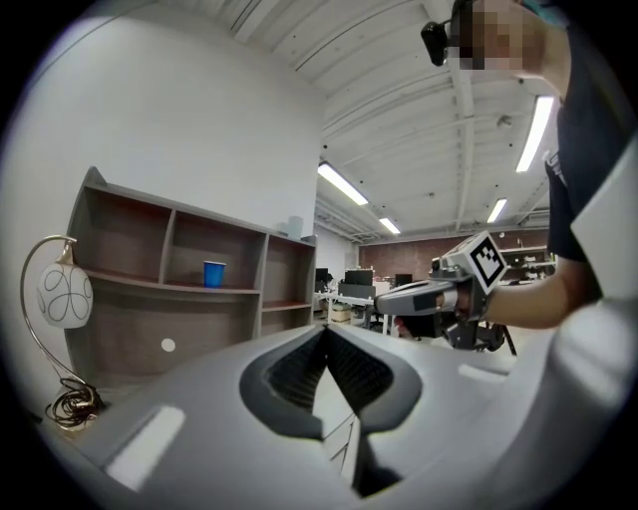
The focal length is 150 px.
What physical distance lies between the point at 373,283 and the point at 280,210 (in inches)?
91.67

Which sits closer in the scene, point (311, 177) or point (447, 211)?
point (311, 177)

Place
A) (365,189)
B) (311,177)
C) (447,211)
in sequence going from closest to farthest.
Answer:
(311,177), (365,189), (447,211)

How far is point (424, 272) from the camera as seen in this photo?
170.67 inches

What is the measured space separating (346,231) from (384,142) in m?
3.206

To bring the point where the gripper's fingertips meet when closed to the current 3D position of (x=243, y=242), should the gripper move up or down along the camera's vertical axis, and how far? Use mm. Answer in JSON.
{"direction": "up", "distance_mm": 104}

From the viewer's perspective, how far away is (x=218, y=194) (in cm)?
51.1

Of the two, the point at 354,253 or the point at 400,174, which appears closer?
the point at 400,174

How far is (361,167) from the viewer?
221.2 cm

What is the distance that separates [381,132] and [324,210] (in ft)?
7.104

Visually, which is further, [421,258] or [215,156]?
[421,258]

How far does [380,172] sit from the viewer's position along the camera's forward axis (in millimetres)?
2268

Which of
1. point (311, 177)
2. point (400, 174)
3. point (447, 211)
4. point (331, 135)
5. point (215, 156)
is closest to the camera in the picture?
point (215, 156)

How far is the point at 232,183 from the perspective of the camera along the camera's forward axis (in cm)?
55.1

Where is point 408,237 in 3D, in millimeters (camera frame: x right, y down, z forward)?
(2943, -586, 4699)

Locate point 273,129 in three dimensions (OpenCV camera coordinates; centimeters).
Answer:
(-27.8, -72.2, 69.7)

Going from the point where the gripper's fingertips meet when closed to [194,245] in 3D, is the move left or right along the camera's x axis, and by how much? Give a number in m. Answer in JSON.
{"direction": "left", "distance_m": 0.459}

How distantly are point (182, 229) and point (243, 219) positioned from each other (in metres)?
0.244

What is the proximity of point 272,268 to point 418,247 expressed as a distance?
17.080 feet

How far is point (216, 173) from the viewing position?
499 millimetres

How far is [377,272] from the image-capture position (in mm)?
5185

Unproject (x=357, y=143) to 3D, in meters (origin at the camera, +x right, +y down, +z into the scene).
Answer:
(0.484, -1.519, 1.753)

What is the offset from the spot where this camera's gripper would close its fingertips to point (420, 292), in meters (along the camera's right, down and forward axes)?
(0.114, -0.007, 0.054)

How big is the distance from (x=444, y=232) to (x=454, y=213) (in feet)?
3.737

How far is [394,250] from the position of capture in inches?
196.24

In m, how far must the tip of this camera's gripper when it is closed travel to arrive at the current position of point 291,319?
0.703

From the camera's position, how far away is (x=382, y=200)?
10.276ft
